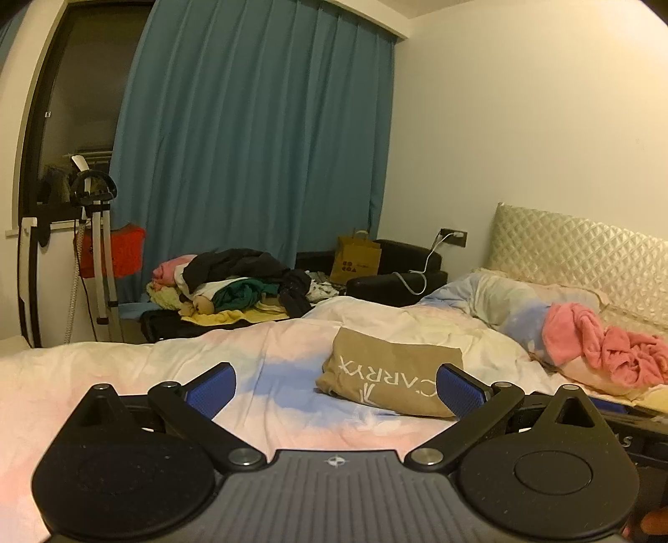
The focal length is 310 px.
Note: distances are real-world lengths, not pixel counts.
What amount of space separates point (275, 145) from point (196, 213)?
60.8 cm

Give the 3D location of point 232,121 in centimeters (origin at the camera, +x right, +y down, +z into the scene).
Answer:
(-59.9, -95.3, 150.1)

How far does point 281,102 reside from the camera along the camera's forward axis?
5.215 feet

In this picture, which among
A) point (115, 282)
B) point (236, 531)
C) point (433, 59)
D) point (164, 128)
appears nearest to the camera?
point (236, 531)

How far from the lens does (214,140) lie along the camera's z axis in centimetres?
147.3

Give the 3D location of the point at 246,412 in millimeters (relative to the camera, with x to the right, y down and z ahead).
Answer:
(-162, 218, 502)

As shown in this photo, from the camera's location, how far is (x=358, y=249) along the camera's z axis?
1.857 meters

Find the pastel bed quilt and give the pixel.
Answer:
(125,368)

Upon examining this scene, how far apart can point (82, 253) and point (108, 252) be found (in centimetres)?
12.5

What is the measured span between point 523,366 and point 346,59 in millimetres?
2110

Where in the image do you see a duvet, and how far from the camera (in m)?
(292, 347), 0.731 m

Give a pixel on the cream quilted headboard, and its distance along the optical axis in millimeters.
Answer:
[585, 259], 1027 millimeters

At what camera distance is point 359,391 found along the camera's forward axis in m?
0.553

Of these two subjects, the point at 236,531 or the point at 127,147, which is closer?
the point at 236,531

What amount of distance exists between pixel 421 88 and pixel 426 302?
154.6cm

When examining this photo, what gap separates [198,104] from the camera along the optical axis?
1.356 m

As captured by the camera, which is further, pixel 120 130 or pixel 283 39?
pixel 283 39

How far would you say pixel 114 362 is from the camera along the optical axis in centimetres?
53.1

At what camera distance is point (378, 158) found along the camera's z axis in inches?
82.27

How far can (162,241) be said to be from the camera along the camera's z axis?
1463 millimetres
